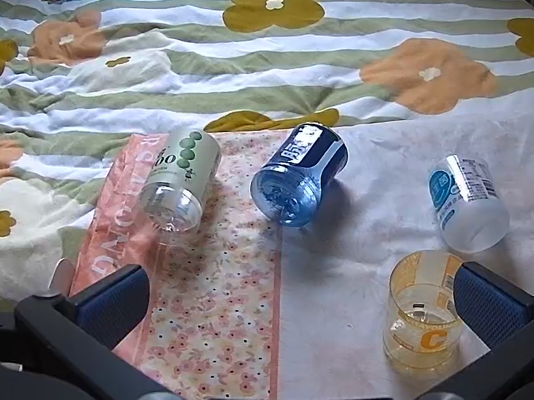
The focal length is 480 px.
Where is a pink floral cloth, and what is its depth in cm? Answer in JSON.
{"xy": [215, 303], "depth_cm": 38.2}
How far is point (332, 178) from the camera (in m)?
0.45
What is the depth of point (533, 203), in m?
0.44
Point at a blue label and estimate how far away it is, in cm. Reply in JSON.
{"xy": [441, 188], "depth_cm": 41.1}
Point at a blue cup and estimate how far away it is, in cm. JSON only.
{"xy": [299, 173], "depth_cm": 41.2}
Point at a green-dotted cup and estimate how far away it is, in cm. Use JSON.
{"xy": [180, 177], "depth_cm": 41.8}
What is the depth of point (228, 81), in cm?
98.7
